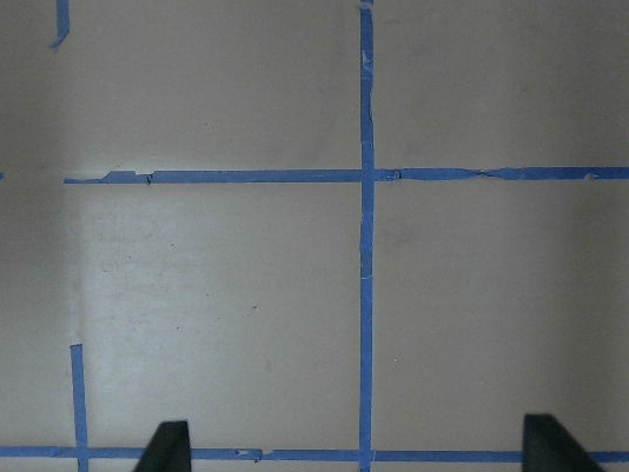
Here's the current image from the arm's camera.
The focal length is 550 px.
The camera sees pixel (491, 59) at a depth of 43.3 centimetres.
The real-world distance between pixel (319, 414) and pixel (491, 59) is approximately 32.5 centimetres.
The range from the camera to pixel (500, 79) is 43.5 centimetres.
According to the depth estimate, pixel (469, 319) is 45.8 centimetres from the camera.
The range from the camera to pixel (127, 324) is 46.6 centimetres.
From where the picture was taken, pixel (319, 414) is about 47.0 centimetres away.
